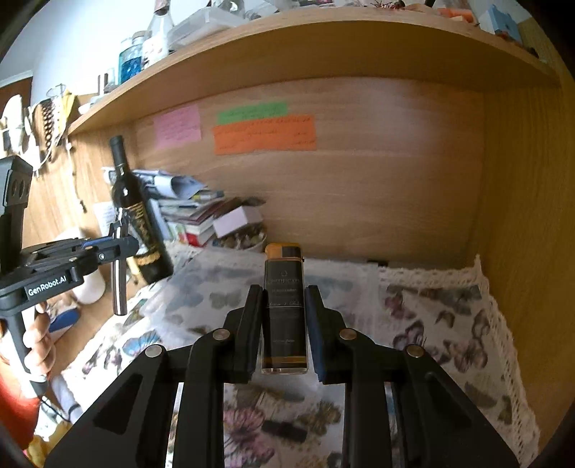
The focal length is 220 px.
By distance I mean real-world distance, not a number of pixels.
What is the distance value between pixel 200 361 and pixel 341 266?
32.8 cm

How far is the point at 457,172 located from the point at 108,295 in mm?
710

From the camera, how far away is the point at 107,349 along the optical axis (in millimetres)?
216

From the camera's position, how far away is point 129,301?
0.33 meters

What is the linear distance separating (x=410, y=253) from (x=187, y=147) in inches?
20.24

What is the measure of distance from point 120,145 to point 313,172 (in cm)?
34.7

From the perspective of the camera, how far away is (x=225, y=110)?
0.36 meters

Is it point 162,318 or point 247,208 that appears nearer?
point 162,318

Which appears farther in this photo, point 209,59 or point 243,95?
point 243,95

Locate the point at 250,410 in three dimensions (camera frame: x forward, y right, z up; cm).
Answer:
(17.5, -3.2, -17.4)

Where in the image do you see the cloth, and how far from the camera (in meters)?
(431,324), 0.236 meters

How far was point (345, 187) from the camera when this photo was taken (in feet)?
1.21

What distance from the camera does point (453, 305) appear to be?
9.98 inches

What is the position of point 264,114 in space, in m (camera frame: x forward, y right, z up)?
(0.351, -0.032, 0.221)

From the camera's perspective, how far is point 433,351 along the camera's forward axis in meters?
0.20

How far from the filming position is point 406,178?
32.4 centimetres

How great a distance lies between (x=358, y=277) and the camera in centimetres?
34.5

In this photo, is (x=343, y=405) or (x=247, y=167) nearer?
(x=343, y=405)

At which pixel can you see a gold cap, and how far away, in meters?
(275, 251), 0.132 meters
